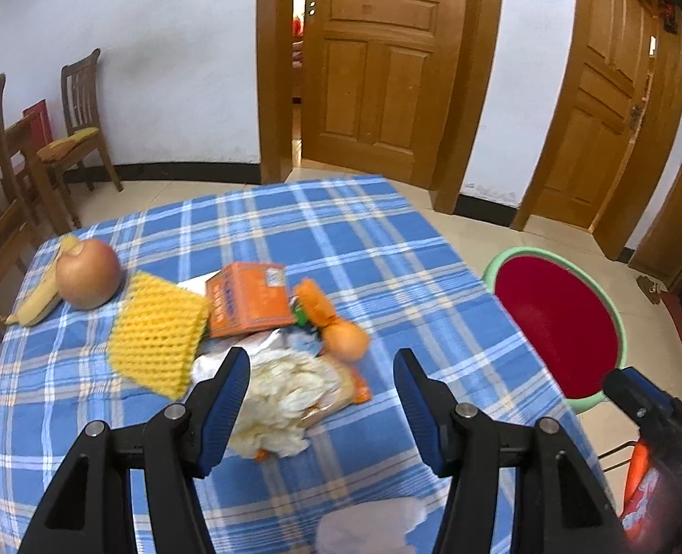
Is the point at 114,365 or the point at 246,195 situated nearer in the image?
the point at 114,365

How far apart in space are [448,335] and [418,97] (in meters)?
1.381

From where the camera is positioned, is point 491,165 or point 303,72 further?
point 303,72

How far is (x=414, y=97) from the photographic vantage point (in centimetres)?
123.3

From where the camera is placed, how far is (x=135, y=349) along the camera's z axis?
0.579ft

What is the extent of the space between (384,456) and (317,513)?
6.0cm

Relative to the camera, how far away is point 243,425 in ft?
0.444

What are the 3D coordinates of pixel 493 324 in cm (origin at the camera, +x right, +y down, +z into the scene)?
(15.0, 4.6, 26.0)

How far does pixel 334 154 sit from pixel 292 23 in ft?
2.589

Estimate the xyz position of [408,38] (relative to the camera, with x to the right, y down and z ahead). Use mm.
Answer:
(334, -1110, 1025)

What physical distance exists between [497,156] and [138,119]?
1844 mm

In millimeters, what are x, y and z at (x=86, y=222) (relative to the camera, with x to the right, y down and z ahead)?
(-1404, -307, 1176)

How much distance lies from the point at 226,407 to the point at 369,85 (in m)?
1.564

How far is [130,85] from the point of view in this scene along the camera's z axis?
39.78 inches

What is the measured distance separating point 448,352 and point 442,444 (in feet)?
0.589

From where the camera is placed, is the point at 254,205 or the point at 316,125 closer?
the point at 254,205

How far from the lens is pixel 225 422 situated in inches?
3.26

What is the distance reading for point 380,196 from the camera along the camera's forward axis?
1.317ft

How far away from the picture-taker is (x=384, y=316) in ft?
0.837

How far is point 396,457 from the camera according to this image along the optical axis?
17.2 cm

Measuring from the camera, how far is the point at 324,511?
0.143 meters

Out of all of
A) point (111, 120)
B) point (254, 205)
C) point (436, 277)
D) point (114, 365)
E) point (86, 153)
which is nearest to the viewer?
point (114, 365)

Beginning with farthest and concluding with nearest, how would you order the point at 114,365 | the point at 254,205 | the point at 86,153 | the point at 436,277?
1. the point at 86,153
2. the point at 254,205
3. the point at 436,277
4. the point at 114,365
